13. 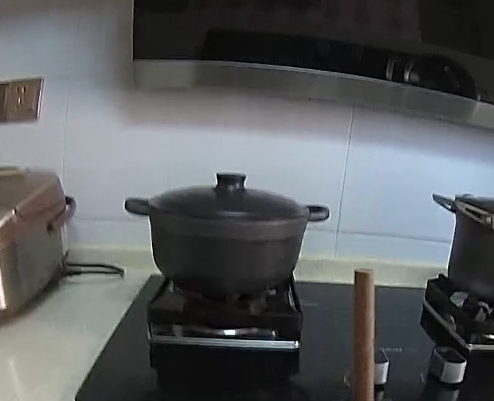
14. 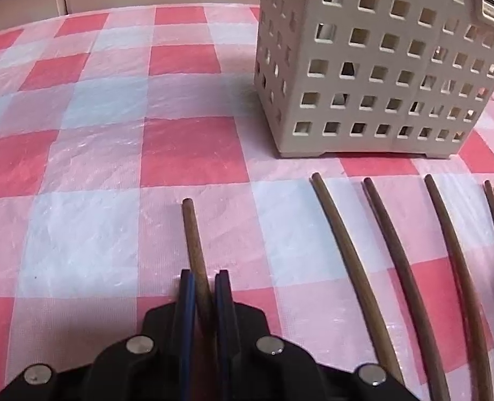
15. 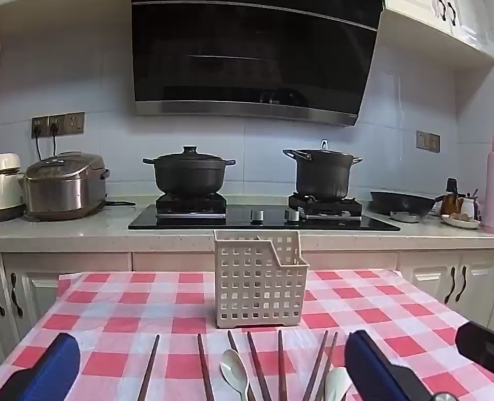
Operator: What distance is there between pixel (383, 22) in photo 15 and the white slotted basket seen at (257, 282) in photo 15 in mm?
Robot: Approximately 1246mm
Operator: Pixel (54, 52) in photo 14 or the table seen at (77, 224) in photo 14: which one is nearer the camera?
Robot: The table seen at (77, 224) in photo 14
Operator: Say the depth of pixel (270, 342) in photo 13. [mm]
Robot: Approximately 590mm
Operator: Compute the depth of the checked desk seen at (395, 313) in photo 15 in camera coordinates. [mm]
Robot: Approximately 544mm
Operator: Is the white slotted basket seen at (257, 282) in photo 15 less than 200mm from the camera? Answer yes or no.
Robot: No
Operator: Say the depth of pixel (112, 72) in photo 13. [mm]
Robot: Approximately 919mm
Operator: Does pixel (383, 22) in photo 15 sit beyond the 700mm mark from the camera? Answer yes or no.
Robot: Yes
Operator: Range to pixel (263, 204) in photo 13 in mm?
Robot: Approximately 628mm
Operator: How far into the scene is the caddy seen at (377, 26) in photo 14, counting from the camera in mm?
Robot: Approximately 125mm
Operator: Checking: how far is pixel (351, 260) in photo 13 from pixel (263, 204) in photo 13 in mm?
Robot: Approximately 403mm
